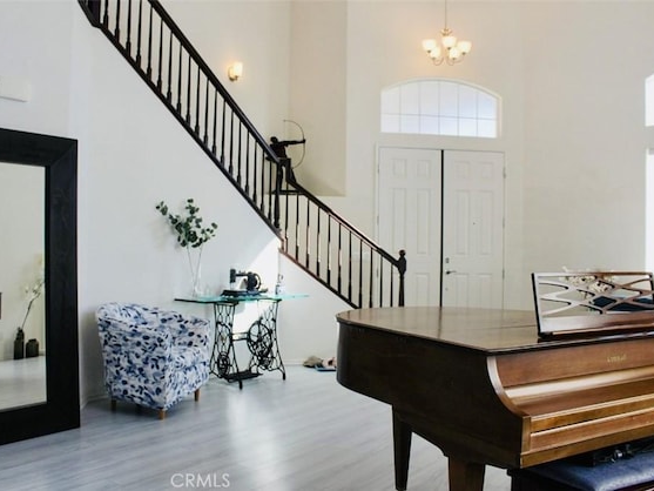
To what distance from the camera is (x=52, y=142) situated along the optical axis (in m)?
3.71

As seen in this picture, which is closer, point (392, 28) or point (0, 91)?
point (0, 91)

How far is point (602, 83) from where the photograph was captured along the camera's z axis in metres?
7.43

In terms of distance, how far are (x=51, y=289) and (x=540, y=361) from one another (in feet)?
10.3

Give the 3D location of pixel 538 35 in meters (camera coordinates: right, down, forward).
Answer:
(2.88, -2.86, 7.56)

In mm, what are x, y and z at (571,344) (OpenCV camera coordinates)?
(928, 377, 2112)

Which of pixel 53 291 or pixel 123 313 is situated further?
pixel 123 313

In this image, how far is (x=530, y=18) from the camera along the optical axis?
24.8 ft

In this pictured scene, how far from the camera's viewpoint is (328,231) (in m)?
6.58

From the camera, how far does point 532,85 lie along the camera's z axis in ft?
24.9

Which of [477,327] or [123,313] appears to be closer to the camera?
[477,327]

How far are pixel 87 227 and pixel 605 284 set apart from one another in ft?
12.1

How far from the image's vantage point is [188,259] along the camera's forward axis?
515 cm

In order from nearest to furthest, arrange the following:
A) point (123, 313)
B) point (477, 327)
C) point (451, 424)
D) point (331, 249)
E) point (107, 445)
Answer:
point (451, 424), point (477, 327), point (107, 445), point (123, 313), point (331, 249)

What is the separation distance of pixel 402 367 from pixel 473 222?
5.49 meters

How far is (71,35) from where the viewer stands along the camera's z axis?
12.8 ft

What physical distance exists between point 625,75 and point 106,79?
6488 mm

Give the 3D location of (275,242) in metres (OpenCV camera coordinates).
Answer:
(-0.56, -0.03, 5.98)

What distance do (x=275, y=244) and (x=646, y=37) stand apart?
562 cm

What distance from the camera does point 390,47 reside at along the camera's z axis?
721cm

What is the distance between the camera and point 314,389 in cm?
510

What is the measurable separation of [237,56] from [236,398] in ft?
14.7

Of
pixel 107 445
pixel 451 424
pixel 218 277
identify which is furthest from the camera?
pixel 218 277
